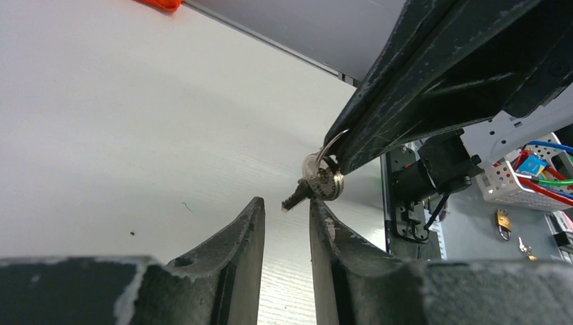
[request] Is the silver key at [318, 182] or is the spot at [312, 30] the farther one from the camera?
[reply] Probably the spot at [312, 30].
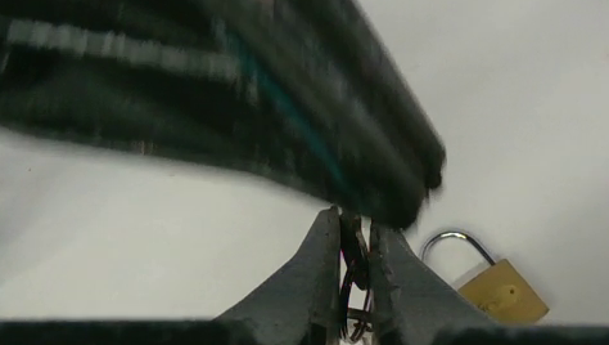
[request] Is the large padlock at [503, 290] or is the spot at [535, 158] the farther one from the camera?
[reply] Probably the spot at [535, 158].
